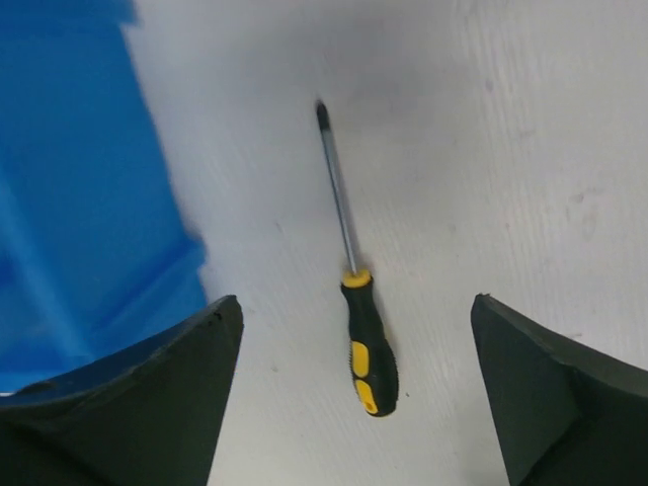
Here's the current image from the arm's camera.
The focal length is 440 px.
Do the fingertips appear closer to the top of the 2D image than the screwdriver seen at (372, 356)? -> yes
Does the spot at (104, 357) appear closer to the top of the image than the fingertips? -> no
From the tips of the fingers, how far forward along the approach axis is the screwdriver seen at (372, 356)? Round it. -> 4 centimeters
